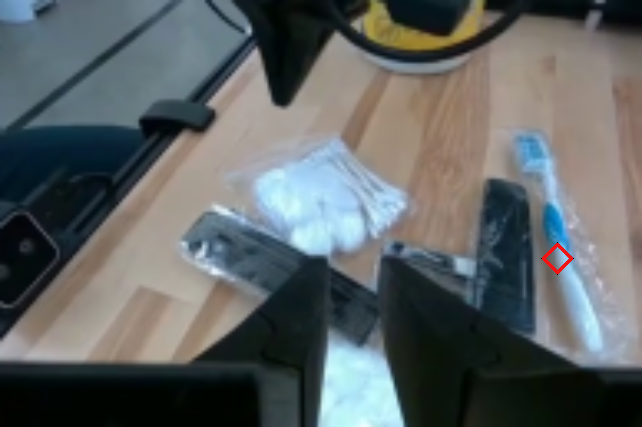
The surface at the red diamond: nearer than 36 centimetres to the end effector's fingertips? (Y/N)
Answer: Y.
